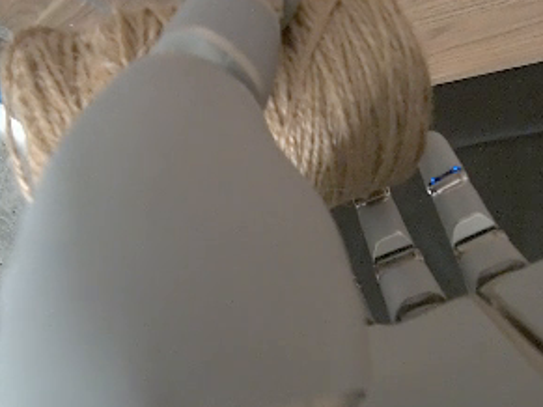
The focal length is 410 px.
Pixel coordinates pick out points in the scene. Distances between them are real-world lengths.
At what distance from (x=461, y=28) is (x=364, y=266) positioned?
0.911ft

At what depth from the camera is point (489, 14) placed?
0.405 m

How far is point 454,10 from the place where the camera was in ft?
1.355

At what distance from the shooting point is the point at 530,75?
17.48 inches

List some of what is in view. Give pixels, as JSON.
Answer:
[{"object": "spool", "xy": [353, 88]}]

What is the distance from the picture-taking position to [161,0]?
0.534 meters

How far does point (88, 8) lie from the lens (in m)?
0.590

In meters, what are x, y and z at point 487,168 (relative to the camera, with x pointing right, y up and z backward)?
(0.240, 0.034, -0.445)

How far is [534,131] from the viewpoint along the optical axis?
0.420 meters

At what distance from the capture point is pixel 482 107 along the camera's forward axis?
473mm

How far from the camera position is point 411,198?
51.4cm

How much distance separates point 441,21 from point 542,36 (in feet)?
0.328

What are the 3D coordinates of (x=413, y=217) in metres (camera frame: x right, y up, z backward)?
(0.177, -0.017, -0.502)
